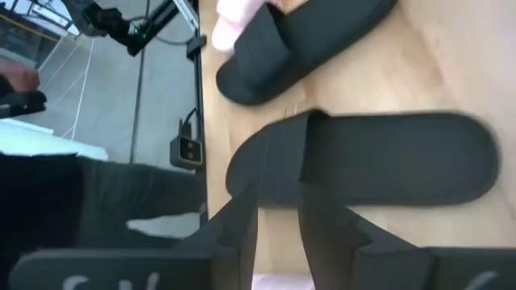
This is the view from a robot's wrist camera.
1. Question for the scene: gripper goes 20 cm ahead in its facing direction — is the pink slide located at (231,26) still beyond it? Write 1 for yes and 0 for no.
1
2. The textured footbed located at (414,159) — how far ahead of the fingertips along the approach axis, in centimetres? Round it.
Roughly 11 cm.
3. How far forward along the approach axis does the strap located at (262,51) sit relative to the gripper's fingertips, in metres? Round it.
Roughly 0.26 m ahead of the tips.
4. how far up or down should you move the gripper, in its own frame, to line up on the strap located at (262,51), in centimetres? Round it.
The up/down move of the end effector in its own frame that lines it up with the strap located at (262,51) is 5 cm up.
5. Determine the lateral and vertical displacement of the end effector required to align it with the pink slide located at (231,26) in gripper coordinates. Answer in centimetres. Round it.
The sideways and vertical offset from the gripper's axis to the pink slide located at (231,26) is 5 cm to the left and 9 cm up.
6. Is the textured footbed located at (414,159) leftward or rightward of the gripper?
That's right.
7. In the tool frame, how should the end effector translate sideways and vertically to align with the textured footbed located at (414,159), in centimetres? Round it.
Shift 13 cm to the right and 4 cm down.
